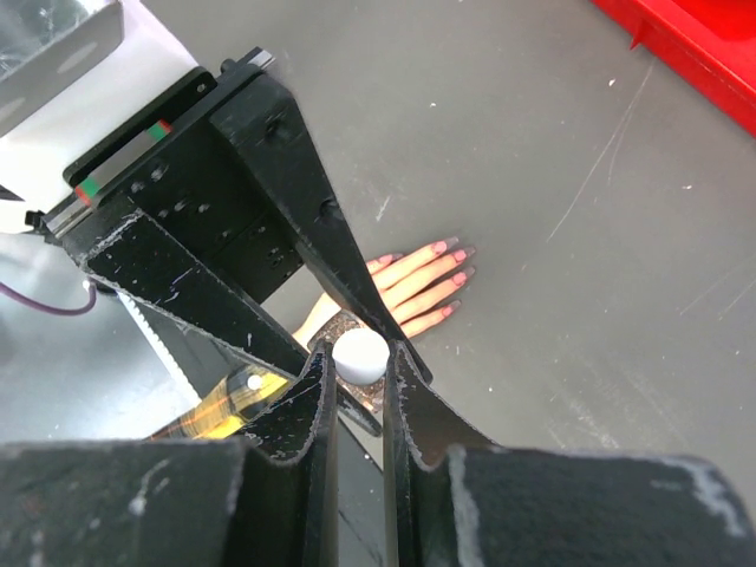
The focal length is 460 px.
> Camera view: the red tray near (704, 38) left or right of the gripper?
right
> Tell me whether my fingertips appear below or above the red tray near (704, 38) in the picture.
below
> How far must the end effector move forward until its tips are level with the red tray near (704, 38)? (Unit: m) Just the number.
0.256
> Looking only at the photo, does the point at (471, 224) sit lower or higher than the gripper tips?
higher
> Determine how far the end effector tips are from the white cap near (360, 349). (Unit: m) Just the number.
0.024
